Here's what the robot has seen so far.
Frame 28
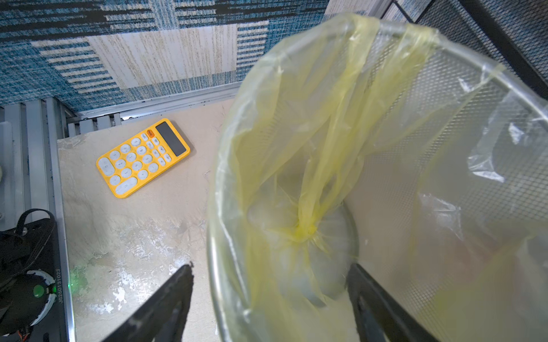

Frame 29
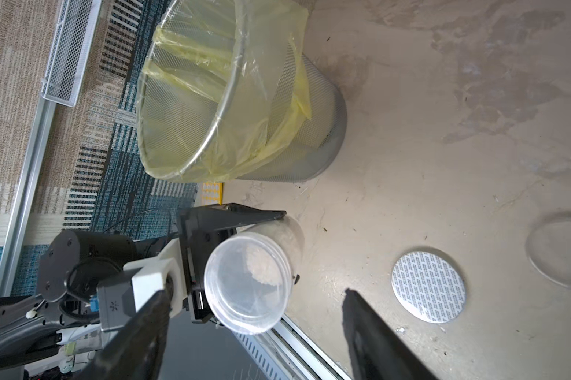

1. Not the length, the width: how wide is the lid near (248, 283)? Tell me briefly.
Close to 5.4 cm.
